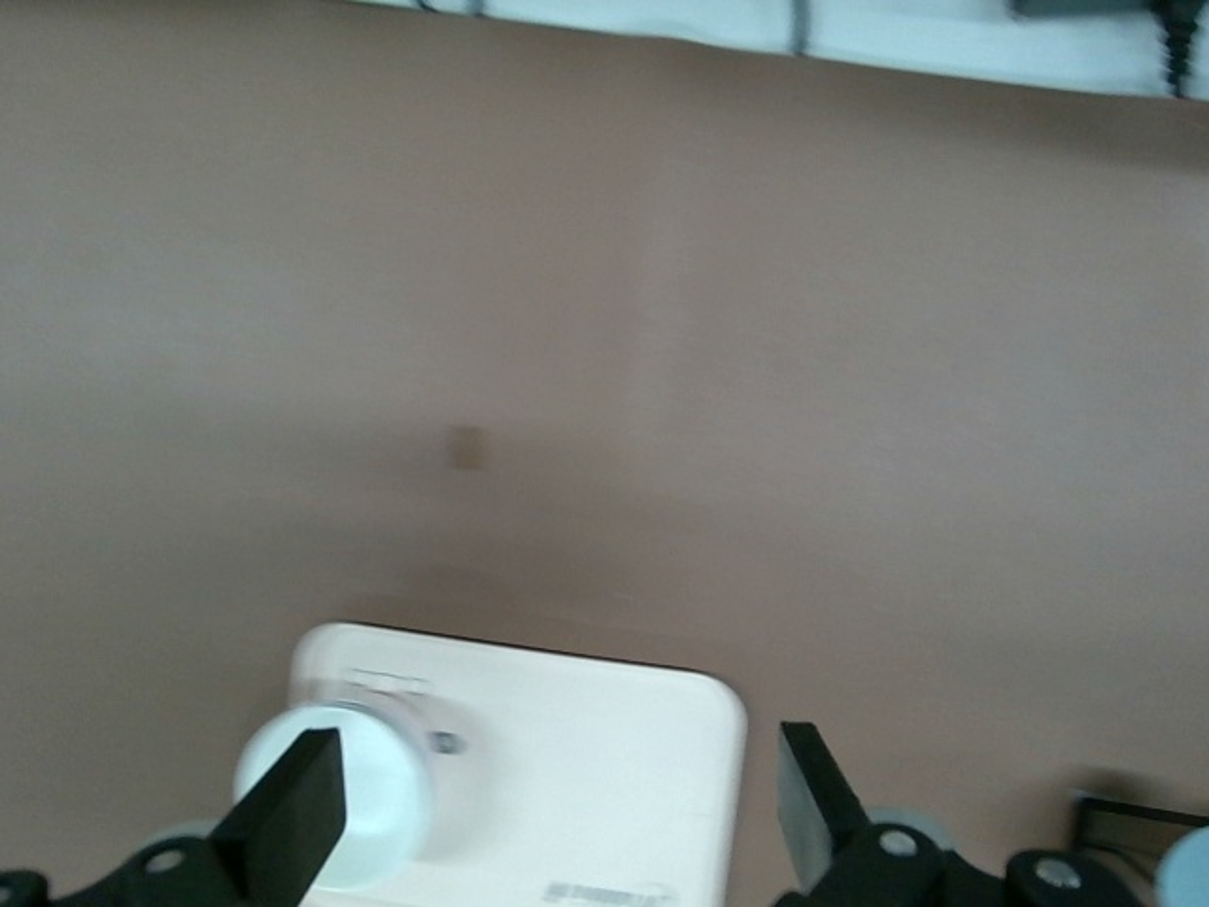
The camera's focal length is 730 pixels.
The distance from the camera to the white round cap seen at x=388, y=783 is 49.2 centimeters.
